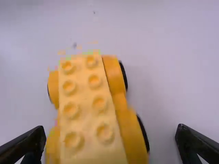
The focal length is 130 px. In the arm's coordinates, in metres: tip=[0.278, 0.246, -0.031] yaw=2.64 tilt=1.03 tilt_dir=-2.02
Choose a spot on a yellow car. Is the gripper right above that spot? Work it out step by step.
Yellow car: at (96, 106)
Spot straight below the gripper: (110, 132)
Offset right in the picture ~ -0.006 m
Offset up in the picture ~ 0.008 m
Picture right, in the arm's axes = (cos(yaw), sin(yaw)) = (cos(2.64), sin(2.64)) = (-0.877, 0.481)
Picture up, in the arm's axes = (-sin(yaw), cos(yaw)) = (-0.481, -0.877)
Move = offset right * picture right + offset up * picture up = -0.006 * (-0.877, 0.481) + 0.008 * (-0.481, -0.877) = (0.001, -0.010) m
Goal = tip + move = (0.278, 0.246) + (0.001, -0.010) = (0.279, 0.236) m
Length of the move = sqrt(0.001**2 + (-0.010)**2) = 0.010 m
Lined up (within 0.02 m)? 0.010 < 0.02, so yes
